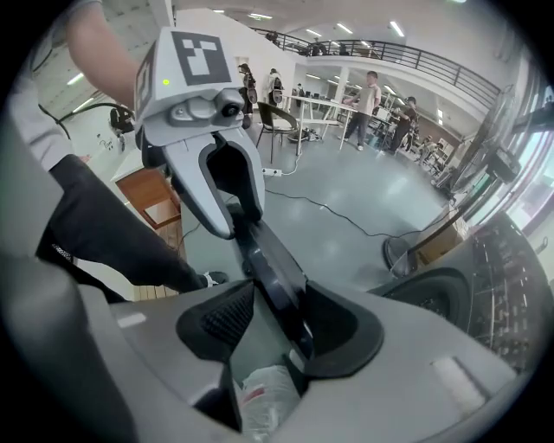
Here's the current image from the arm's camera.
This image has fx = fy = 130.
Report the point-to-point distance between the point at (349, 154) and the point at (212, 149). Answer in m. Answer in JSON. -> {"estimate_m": 2.60}
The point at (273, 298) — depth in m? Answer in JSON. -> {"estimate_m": 0.10}
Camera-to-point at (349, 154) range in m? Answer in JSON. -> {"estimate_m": 2.06}
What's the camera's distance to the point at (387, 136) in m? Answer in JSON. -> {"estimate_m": 2.51}
